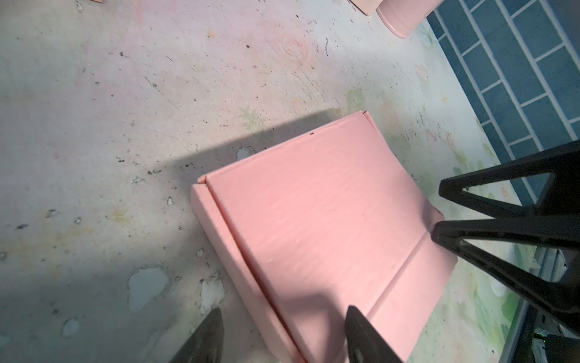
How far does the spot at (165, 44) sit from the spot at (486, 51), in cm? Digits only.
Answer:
64.5
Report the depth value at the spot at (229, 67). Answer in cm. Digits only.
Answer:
17.9
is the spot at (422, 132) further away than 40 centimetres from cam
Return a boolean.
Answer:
False
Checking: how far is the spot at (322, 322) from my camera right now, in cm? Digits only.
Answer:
9.6
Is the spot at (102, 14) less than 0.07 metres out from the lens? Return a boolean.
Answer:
False
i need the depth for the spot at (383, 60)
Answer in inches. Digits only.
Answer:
12.3
